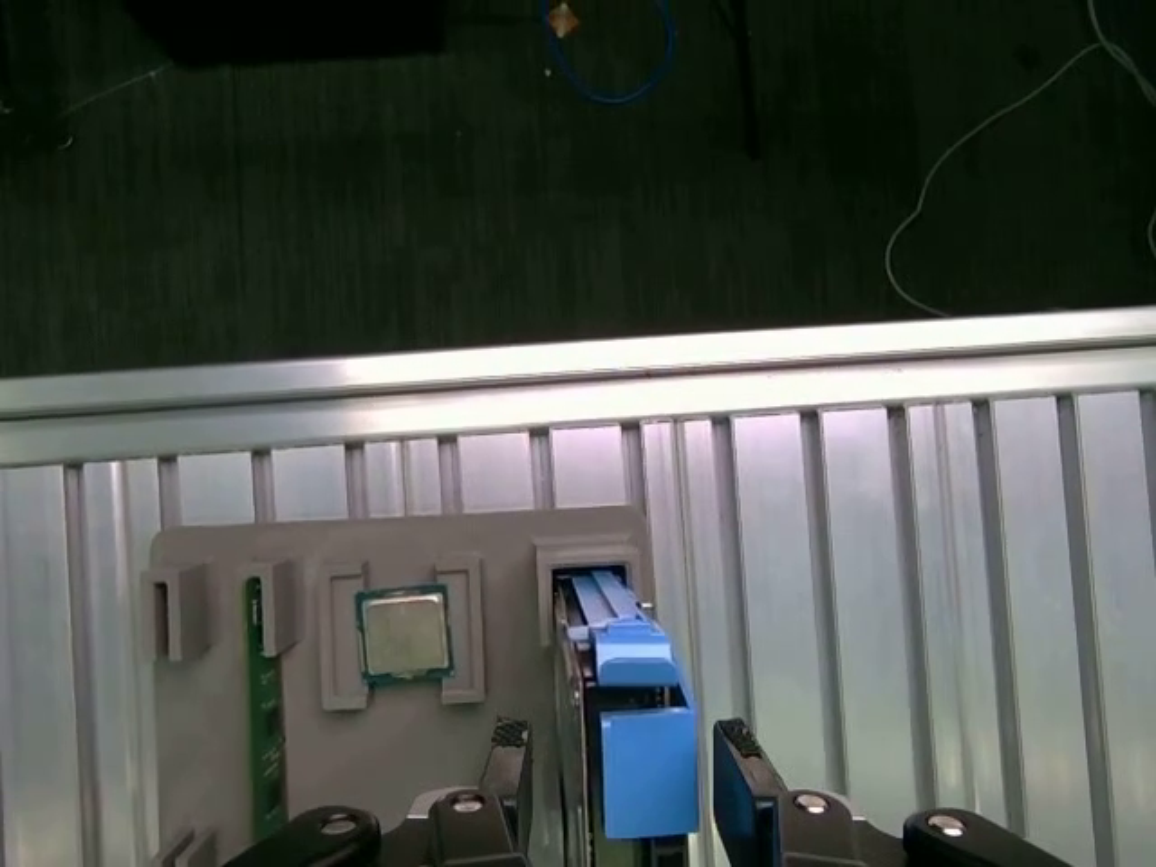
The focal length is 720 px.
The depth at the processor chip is 279 mm.
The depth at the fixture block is 287 mm.
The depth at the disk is 157 mm.
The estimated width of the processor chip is 35 mm.
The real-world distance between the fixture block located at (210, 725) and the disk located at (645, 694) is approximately 218 mm.
